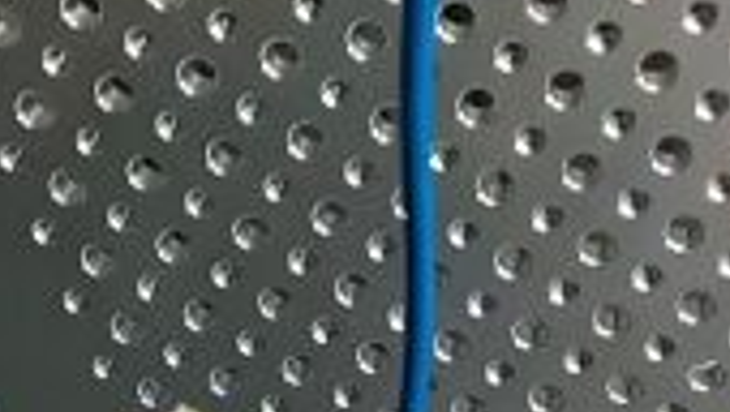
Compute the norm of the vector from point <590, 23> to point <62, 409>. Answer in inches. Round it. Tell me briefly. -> Estimated: 7 inches.
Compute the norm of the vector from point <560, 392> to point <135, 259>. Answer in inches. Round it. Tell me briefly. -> Around 4 inches, point to point.
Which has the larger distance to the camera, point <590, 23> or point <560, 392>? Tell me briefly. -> Point <560, 392> is further away.
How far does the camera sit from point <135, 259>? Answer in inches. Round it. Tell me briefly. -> 13 inches or so.
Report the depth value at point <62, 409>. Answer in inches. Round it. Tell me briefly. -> Depth: 14 inches.
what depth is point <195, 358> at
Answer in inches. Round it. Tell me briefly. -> Roughly 13 inches from the viewpoint.
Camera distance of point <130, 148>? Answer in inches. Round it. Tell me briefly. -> 12 inches, roughly.
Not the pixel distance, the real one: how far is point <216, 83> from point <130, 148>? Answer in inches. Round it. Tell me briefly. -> approx 1 inch
